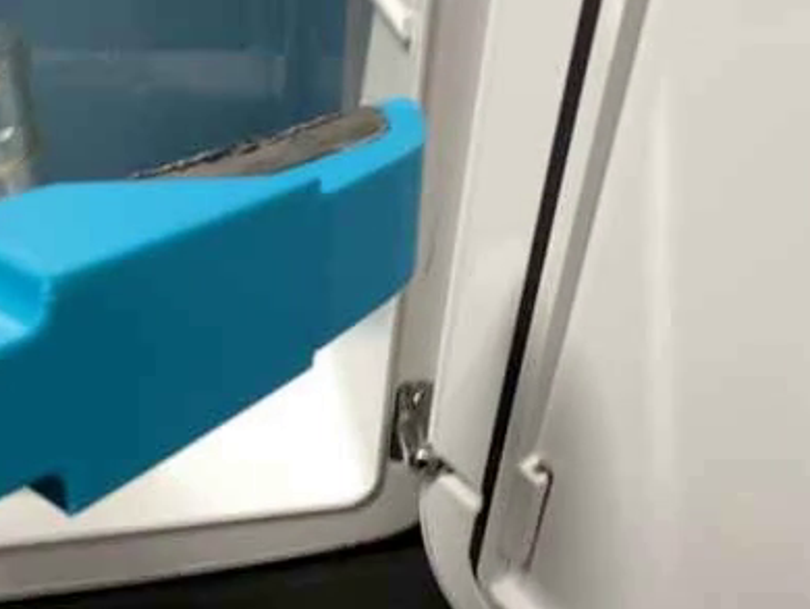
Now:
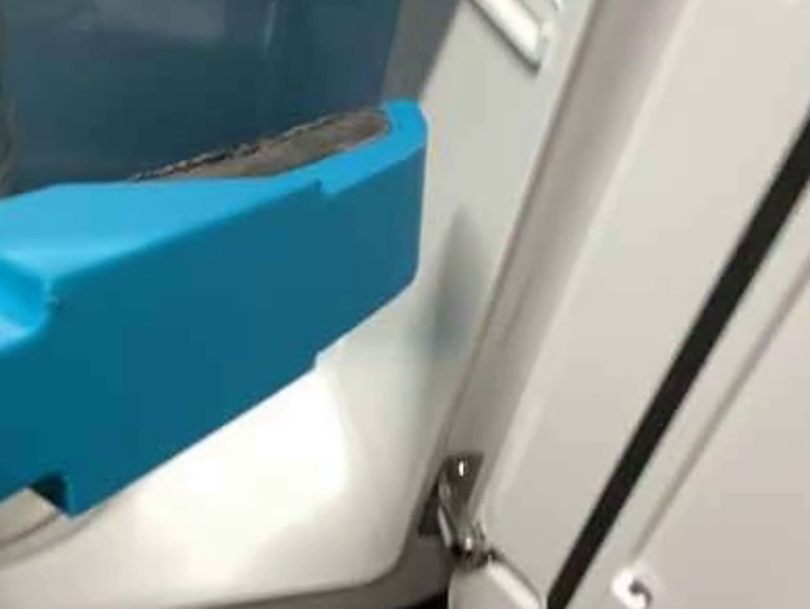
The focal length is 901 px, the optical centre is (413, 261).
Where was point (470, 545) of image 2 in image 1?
[422, 455]
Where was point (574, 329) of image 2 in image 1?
[467, 253]
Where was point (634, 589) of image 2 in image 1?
[538, 469]
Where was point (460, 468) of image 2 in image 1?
[414, 398]
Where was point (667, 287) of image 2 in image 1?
[515, 202]
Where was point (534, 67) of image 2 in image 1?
[406, 44]
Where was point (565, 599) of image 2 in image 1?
[491, 486]
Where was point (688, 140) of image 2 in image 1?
[511, 83]
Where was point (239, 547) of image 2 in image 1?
[247, 478]
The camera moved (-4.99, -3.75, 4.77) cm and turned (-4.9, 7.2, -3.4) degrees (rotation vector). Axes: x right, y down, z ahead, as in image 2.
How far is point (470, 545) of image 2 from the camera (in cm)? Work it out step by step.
In image 1: (422, 455)
Lens distortion: small
Without the rotation = (422, 455) rotated by (4.9, -7.2, 3.4) degrees = (300, 374)
Parallax in y = 374 - 545 = -171 px
Pixels from centre = 374 - 261 = 113 px
Depth = (focal length * move down - pixels from centre * move ahead) / parallax = (901 * (-3.75) - 113 * 4.77) / (-171) = (-3378.75 - 539.01) / (-171) = -3917.76 / (-171) = 22.9 cm
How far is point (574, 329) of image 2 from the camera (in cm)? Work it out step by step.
In image 1: (467, 253)
Lens distortion: small
Without the rotation = (467, 253) rotated by (4.9, -7.2, 3.4) degrees = (356, 175)
Parallax in x = 356 - 574 = -218 px
Pixels from centre = 356 - 413 = -57 px
Depth = (focal length * move right - pixels from centre * move ahead) / parallax = (901 * (-4.99) - (-57) * 4.77) / (-218) = (-4495.99 - (-271.89)) / (-218) = -4224.1 / (-218) = 19.4 cm
